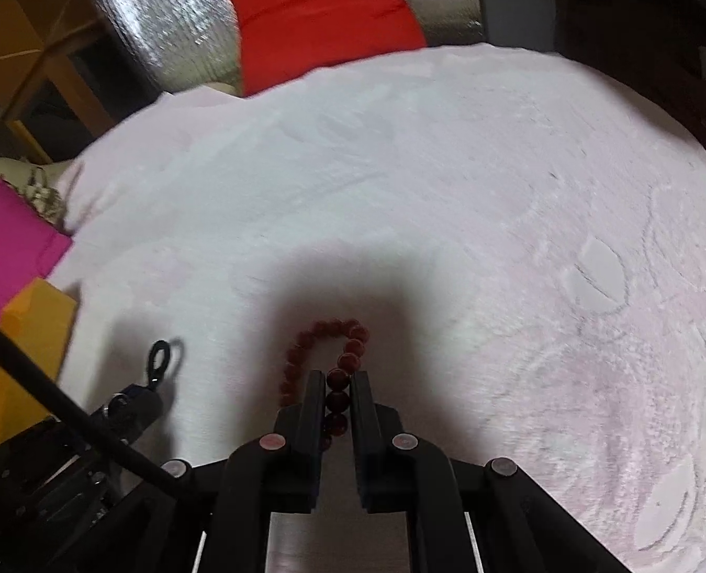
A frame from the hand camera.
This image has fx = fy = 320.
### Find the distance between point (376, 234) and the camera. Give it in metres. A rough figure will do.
0.20 m

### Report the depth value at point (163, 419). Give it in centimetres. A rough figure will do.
17 cm

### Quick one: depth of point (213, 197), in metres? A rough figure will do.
0.29 m

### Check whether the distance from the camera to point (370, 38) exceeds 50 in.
no

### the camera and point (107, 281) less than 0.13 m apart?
no

